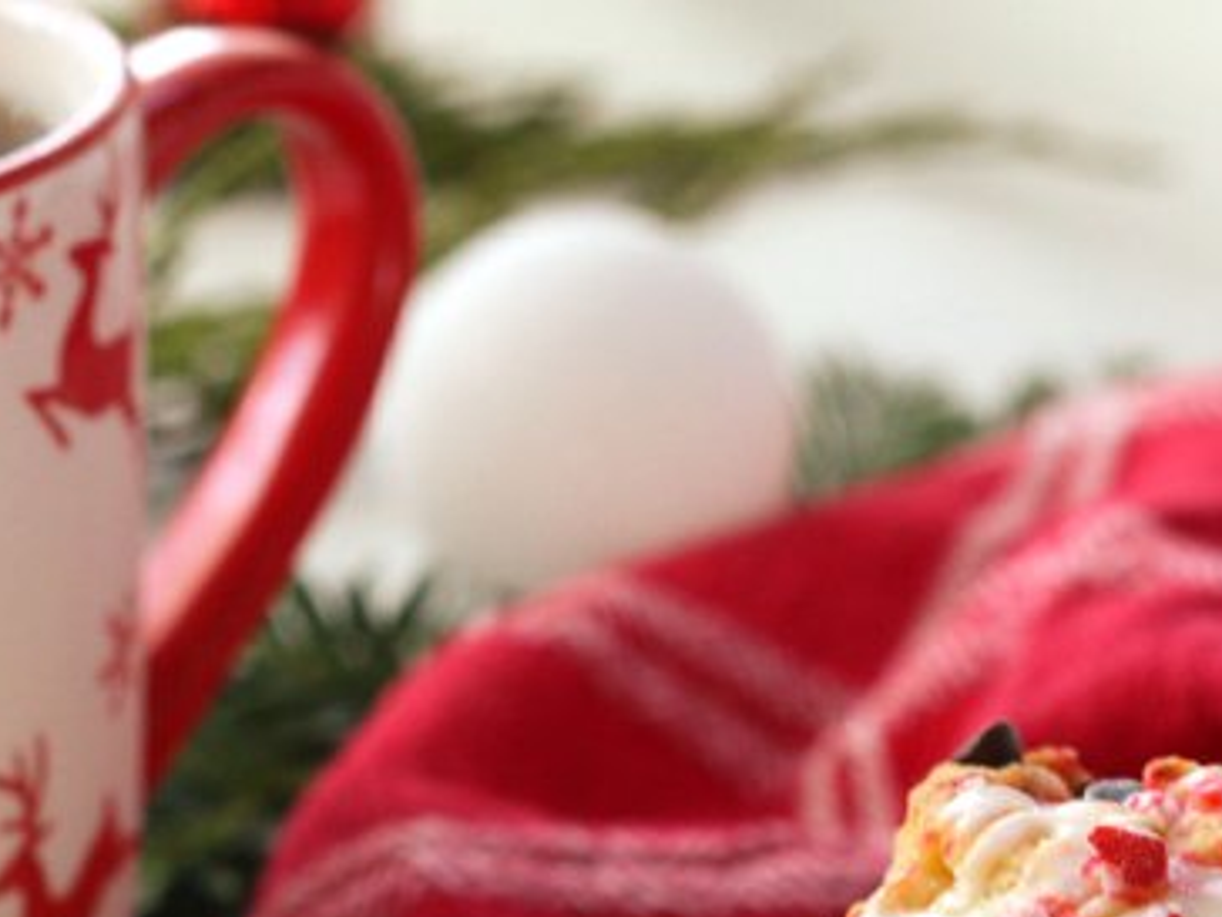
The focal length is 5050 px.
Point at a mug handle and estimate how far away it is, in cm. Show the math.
Pixel: (300, 344)
Edges: (152, 787), (313, 55)
Size in pixels = sqrt((313 - 152)^2 + (787 - 55)^2) = 749 px
Physical size: about 7.3 cm
Depth = focal length * physical size / size in pixels = 5050 * 7.3 / 749 = 49.2 cm
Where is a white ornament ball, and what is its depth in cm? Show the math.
Pixel: (579, 401)
Edges: (374, 445), (777, 357)
Size in pixels = sqrt((777 - 374)^2 + (445 - 357)^2) = 412 px
Physical size: about 4.8 cm
Depth = focal length * physical size / size in pixels = 5050 * 4.8 / 412 = 58.8 cm
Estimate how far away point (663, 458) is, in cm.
58.2
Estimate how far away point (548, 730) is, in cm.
53.6
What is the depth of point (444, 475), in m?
0.59
